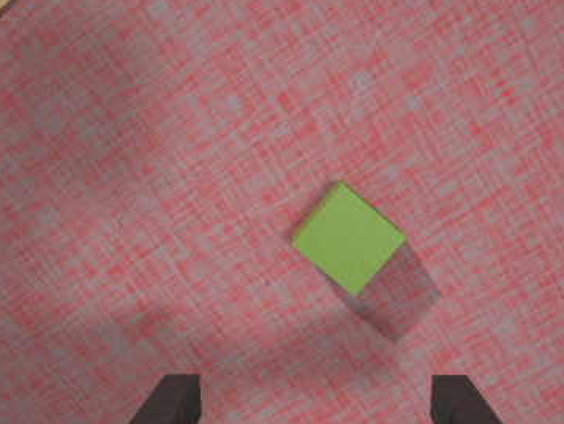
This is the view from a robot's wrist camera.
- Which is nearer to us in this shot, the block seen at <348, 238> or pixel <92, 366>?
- The block seen at <348, 238> is closer to the camera.
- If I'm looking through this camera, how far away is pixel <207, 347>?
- Roughly 9.1 in from the viewpoint.
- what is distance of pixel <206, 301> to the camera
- Around 9.0 in.
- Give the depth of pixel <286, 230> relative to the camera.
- The camera is 8.7 in from pixel <286, 230>.
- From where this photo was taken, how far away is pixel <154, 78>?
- Depth: 8.5 in.
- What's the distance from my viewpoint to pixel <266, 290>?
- Approximately 8.9 in.
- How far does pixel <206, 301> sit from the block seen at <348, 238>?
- Around 3.0 in.
